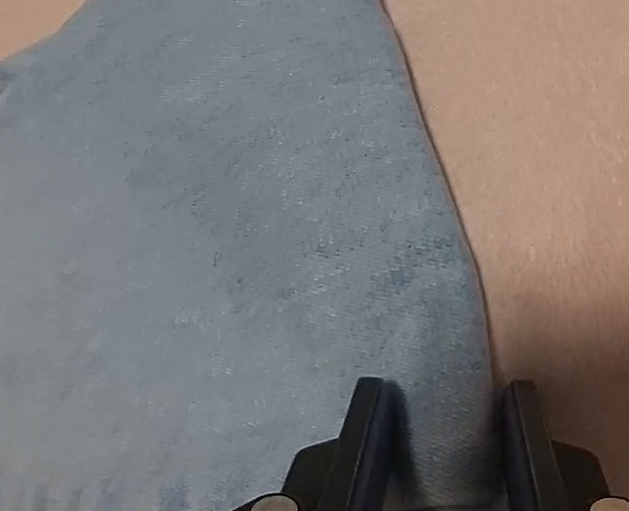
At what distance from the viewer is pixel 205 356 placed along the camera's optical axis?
0.14 m

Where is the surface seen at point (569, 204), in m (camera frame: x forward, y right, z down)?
(0.115, 0.051, -0.010)

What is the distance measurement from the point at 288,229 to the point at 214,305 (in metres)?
0.03

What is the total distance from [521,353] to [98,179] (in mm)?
127

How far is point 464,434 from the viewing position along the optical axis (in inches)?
4.22

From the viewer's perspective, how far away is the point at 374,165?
0.429 ft

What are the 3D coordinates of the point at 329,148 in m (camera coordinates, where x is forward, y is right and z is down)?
(0.135, 0.003, -0.024)

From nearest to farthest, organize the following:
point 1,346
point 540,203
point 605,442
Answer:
point 605,442
point 540,203
point 1,346

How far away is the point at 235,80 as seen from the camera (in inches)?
5.91

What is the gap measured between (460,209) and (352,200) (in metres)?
0.02

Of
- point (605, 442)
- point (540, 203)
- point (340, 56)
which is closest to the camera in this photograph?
point (605, 442)

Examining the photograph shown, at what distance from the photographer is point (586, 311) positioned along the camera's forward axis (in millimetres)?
107

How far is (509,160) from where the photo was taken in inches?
4.91

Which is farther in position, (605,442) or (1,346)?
(1,346)

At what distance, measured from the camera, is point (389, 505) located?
4.32 inches

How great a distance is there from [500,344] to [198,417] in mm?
70

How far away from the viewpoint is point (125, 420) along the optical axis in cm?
14.6

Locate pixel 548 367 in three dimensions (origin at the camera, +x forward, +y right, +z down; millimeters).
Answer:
(108, 44, 22)

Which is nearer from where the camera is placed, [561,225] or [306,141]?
[561,225]

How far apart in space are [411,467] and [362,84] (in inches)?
3.38

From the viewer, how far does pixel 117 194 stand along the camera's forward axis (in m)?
0.17

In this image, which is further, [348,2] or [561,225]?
[348,2]

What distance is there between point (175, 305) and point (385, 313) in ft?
0.18
